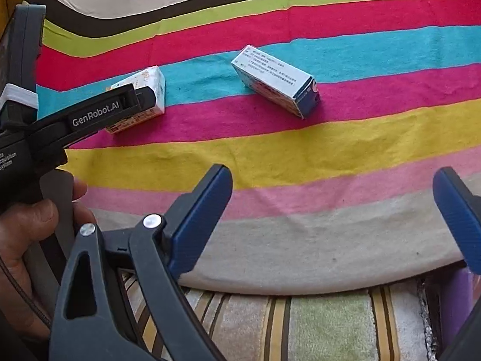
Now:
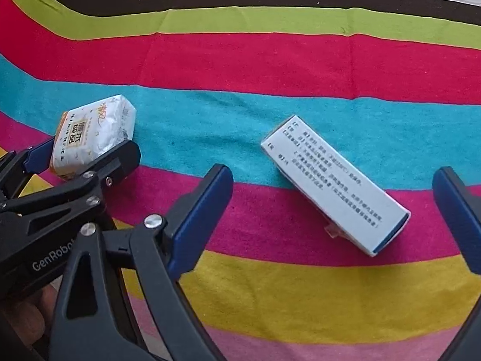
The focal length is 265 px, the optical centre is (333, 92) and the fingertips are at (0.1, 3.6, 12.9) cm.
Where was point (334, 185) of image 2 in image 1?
[270, 70]
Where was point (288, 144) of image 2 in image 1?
[245, 58]
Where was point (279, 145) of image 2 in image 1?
[240, 60]
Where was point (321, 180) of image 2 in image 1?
[263, 69]
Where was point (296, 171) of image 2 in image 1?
[250, 69]
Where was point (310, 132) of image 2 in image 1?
[257, 50]
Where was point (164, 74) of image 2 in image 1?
[166, 56]
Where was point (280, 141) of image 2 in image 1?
[240, 58]
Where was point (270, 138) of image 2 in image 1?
[235, 58]
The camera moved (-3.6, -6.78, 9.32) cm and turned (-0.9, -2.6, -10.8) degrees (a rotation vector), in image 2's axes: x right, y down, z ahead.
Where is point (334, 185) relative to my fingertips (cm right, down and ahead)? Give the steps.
In image 1: (270, 70)
Lens distortion: small
Corrected for the turn = (270, 70) rotated by (0.9, 2.6, 10.8) degrees = (288, 56)
Disparity in y = 56 - 185 = -129 px
Pixels from centre = 56 - 92 = -36 px
Depth = (focal length * move down - pixels from centre * move ahead) / disparity = (265 * (-6.78) - (-36) * 9.32) / (-129) = (-1796.7 - (-335.52)) / (-129) = -1461.18 / (-129) = 11.3 cm
Right of the camera: about 0.0 cm
Down from the camera: about 4.2 cm
From the fingertips = (right, down, depth) - fingertips = (0.0, 4.2, 11.3) - (0.1, 3.6, 12.9) = (-0.1, 0.6, -1.6) cm
Would the fingertips close on that exact spot? yes
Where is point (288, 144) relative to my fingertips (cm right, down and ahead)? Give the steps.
In image 1: (245, 58)
Lens distortion: small
Corrected for the turn = (245, 58) rotated by (0.9, 2.6, 10.8) degrees = (266, 40)
Disparity in y = 40 - 144 = -104 px
Pixels from centre = 40 - 92 = -52 px
Depth = (focal length * move down - pixels from centre * move ahead) / disparity = (265 * (-6.78) - (-52) * 9.32) / (-104) = (-1796.7 - (-484.64)) / (-104) = -1312.06 / (-104) = 12.6 cm
Right of the camera = (x - centre x) * depth / focal length = (288 - 333) * 12.6 / 265 = -2.1 cm
Down from the camera = (y - centre y) * depth / focal length = (144 - 92) * 12.6 / 265 = 2.5 cm
From the fingertips = (right, down, depth) - fingertips = (-2.1, 2.5, 12.6) - (0.1, 3.6, 12.9) = (-2.2, -1.1, -0.3) cm
Would the fingertips close on that exact spot? maybe
